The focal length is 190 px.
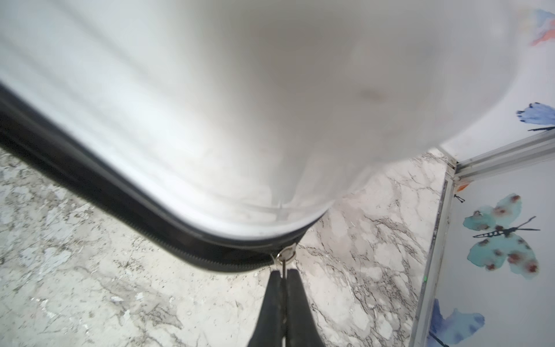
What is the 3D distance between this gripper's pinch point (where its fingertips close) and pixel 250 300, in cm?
19.3

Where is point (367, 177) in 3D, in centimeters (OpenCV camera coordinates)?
(15.0, 0.9, 32.7)

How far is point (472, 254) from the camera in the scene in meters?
0.36

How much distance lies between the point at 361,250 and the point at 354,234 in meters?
0.03

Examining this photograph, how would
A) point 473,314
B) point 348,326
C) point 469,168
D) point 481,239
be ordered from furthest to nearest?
point 469,168, point 481,239, point 473,314, point 348,326

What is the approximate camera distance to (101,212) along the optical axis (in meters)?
0.24

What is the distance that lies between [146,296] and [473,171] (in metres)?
0.65

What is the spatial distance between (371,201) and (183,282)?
0.31 metres

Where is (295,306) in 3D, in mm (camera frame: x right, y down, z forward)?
(6, 46, 71)

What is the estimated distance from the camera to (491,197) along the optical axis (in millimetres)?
388

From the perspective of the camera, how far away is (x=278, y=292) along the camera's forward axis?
7.9 cm

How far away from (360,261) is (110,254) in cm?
34.0

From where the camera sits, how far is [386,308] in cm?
29.6

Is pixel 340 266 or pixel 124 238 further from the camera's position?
pixel 340 266

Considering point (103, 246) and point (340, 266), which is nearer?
point (103, 246)

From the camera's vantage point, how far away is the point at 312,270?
0.28 m

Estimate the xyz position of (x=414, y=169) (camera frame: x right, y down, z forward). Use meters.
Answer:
(0.279, -0.005, 0.398)

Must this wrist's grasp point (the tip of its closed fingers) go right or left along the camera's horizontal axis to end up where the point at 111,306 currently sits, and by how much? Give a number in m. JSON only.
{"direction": "left", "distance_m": 0.187}

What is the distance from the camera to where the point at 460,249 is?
381 millimetres

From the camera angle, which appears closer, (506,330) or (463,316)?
(506,330)

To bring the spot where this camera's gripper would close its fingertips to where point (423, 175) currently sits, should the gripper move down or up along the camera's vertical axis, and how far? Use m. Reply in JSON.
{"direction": "up", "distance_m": 0.044}

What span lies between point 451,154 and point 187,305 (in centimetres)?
59.9

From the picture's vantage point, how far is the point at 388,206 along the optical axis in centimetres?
35.4

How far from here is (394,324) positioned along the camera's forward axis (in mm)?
291

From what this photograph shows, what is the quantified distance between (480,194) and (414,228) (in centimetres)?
19.2

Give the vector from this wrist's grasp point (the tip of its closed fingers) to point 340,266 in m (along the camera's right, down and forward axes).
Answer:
(0.095, 0.083, 0.202)

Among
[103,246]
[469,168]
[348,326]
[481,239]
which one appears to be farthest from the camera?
[469,168]
